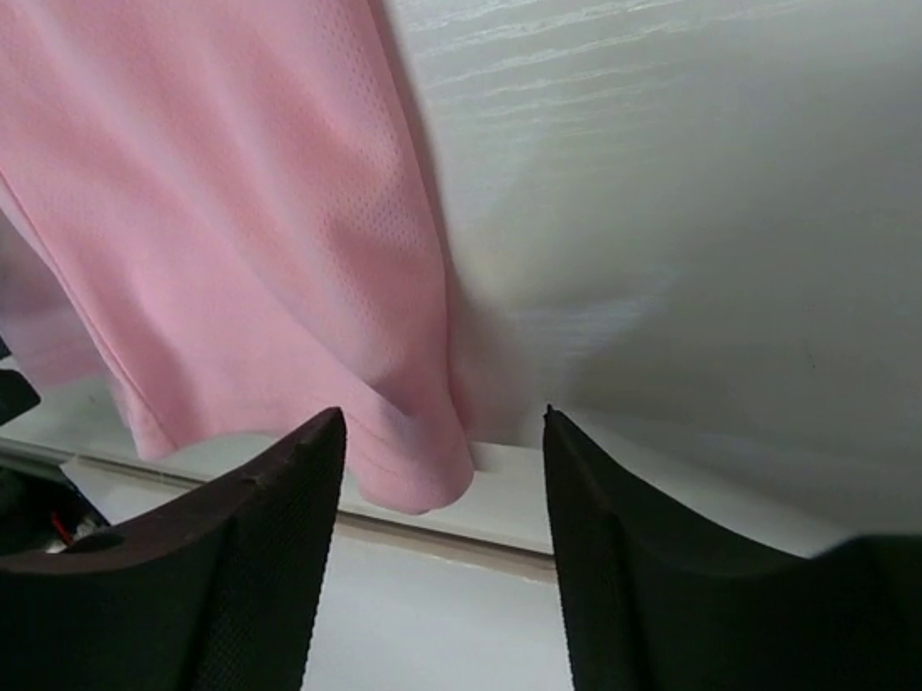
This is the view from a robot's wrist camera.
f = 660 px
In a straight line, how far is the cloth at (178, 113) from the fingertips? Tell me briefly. The gap between the jaw tips and the cloth at (178, 113) is about 9.6 cm.
